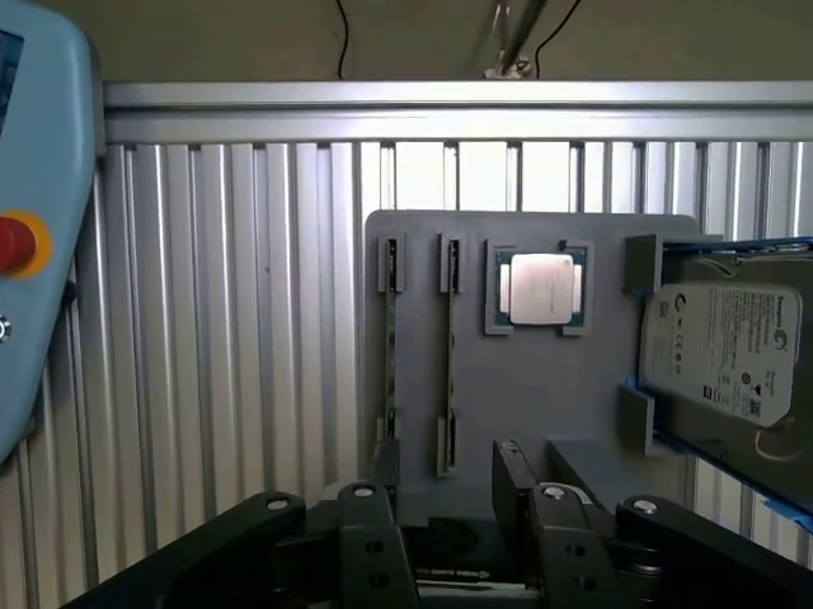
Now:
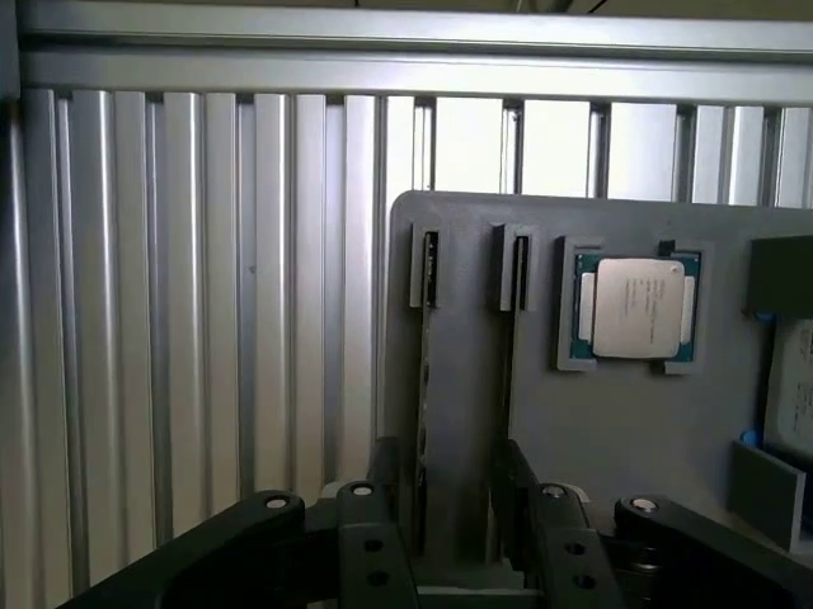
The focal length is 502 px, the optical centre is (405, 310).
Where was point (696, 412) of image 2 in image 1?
[591, 363]
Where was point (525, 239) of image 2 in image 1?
[455, 242]
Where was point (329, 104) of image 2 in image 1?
[319, 149]
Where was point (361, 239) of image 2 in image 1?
[344, 245]
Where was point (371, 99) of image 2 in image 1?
[349, 145]
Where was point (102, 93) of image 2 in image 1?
[157, 146]
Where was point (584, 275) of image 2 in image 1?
[502, 267]
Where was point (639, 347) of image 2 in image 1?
[543, 316]
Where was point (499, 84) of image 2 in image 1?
[440, 131]
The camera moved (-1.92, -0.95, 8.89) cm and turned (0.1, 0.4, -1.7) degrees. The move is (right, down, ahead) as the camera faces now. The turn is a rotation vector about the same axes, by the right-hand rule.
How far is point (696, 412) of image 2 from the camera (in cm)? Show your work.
Same point in image 1: (591, 363)
Lens distortion: small
Corrected for the turn = (591, 363) rotated by (-0.1, -0.4, 1.7) degrees = (585, 369)
Shift in x = 585 - 696 = -111 px
Pixels from centre = 585 - 405 = 180 px
Depth = (focal length * move right - pixels from centre * move ahead) / shift = (502 * (-1.92) - 180 * 8.89) / (-111) = (-963.84 - 1600.2) / (-111) = -2564.04 / (-111) = 23.1 cm
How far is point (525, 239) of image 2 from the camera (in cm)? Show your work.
Same point in image 1: (455, 242)
Lens distortion: small
Corrected for the turn = (455, 242) rotated by (-0.1, -0.4, 1.7) degrees = (453, 244)
Shift in x = 453 - 525 = -72 px
Pixels from centre = 453 - 405 = 48 px
Depth = (focal length * move right - pixels from centre * move ahead) / shift = (502 * (-1.92) - 48 * 8.89) / (-72) = (-963.84 - 426.72) / (-72) = -1390.56 / (-72) = 19.3 cm
